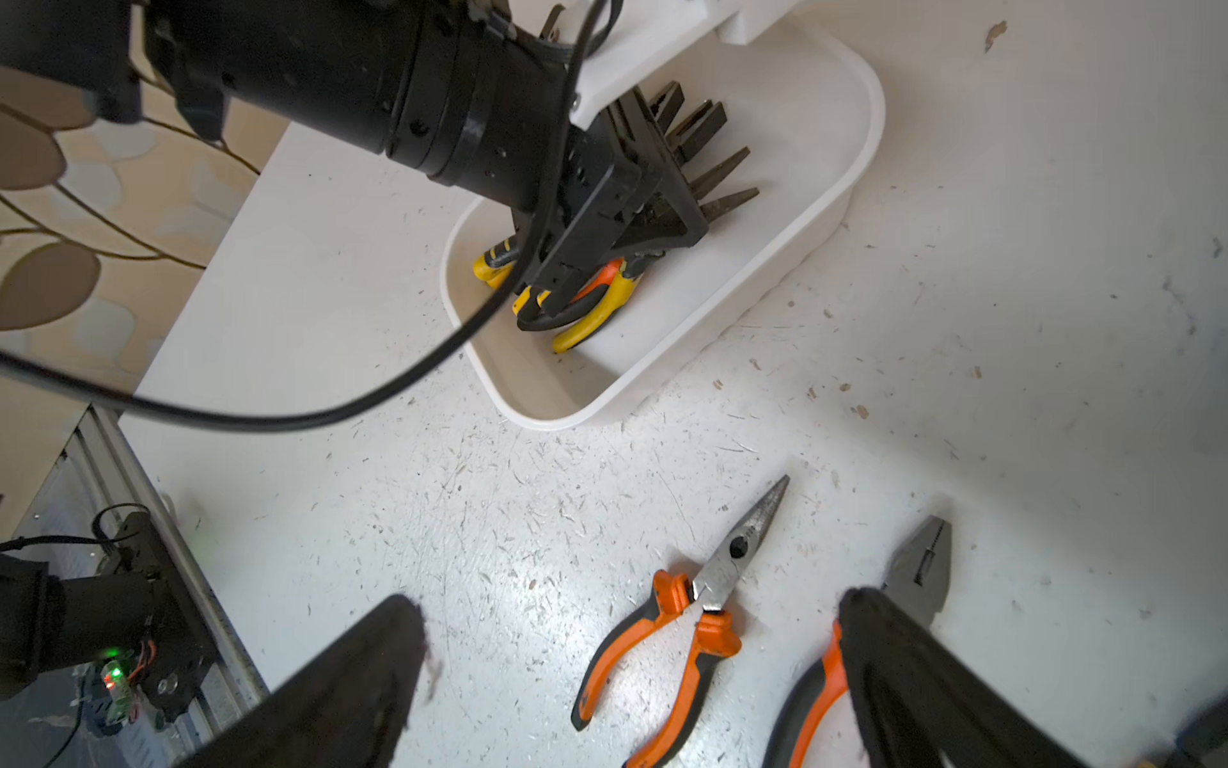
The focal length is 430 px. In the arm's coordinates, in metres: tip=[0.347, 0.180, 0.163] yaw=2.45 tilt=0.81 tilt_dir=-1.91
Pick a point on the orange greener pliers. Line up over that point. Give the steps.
Orange greener pliers: pixel (675, 590)
Going straight down, the gripper lands at: (712, 560)
Error right in the picture ≈ -0.019 m
Error up in the picture ≈ -0.015 m
Picture right, in the arm's axes = (cos(yaw), sin(yaw)) = (cos(2.45), sin(2.45)) = (-0.770, 0.638)
Picture up, in the arm's axes = (-sin(yaw), cos(yaw)) = (-0.638, -0.770)
Move = error right × picture right + error up × picture up = -0.019 × (-0.770, 0.638) + (-0.015) × (-0.638, -0.770) = (0.024, -0.001) m
Goal = tip + move = (0.347, 0.180) + (0.024, -0.001) = (0.371, 0.179) m
Length of the move = √(0.024² + (-0.001)²) = 0.024 m
Lined up before the move (within 0.02 m)? 0.024 ≥ 0.02, so no
